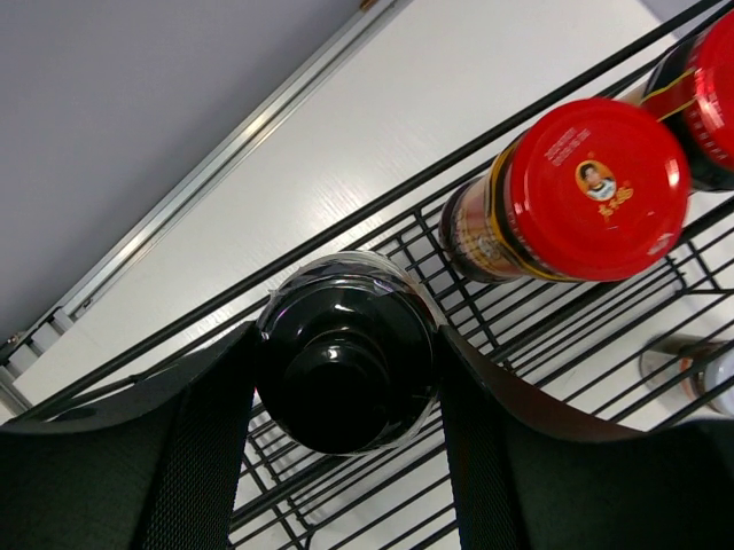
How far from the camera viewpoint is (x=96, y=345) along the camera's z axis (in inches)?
16.72

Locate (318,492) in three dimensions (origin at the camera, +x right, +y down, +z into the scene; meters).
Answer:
(-0.043, 0.198, 0.412)

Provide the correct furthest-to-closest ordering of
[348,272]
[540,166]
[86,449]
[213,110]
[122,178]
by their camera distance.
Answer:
1. [213,110]
2. [122,178]
3. [540,166]
4. [348,272]
5. [86,449]

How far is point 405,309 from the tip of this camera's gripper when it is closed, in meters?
0.032

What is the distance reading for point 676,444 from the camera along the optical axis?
38 mm

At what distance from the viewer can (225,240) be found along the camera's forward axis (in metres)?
0.427

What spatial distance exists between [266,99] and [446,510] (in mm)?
440

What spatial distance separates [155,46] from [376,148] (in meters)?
0.202

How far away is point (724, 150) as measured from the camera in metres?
0.160

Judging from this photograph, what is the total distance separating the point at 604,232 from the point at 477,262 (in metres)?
0.089

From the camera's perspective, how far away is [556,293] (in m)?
0.431

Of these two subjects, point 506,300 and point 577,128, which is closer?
point 577,128

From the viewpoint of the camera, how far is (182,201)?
44.5 cm

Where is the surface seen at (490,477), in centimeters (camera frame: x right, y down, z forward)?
(2.3, 3.7, 8.3)

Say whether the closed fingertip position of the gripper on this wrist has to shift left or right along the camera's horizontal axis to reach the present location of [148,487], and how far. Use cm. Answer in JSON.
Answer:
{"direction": "left", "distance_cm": 3.0}

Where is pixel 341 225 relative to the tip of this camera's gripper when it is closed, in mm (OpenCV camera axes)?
(-5, -40, 45)

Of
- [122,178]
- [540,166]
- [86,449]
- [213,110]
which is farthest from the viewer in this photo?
[213,110]

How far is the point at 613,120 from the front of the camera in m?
0.155

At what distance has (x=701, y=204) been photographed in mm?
439

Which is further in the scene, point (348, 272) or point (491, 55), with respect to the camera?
point (491, 55)

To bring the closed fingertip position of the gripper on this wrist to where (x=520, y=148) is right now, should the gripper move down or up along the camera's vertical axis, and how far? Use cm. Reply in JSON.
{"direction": "up", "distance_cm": 6.3}

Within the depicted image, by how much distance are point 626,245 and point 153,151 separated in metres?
0.383

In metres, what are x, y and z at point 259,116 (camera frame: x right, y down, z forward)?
(-0.106, -0.163, 0.451)

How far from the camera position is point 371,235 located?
0.402 meters

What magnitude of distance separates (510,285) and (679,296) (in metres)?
0.166

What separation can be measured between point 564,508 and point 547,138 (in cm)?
13.1
